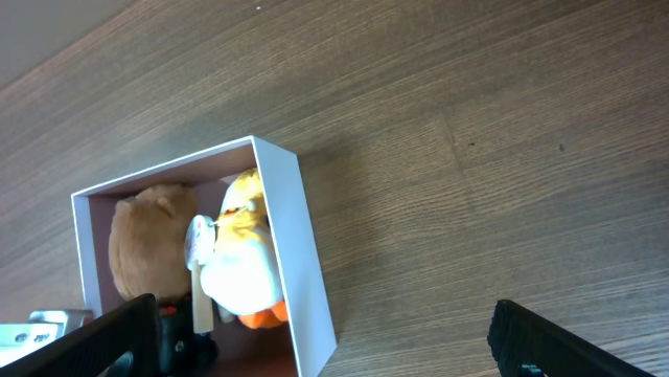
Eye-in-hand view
how far ahead along the gripper direction is the brown plush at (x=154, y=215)
(Unit: cm) A rough figure will do. Say it as you would aloud. nineteen centimetres
gripper has to go left to reach the brown plush? Write 1 for yes and 0 for no. 1
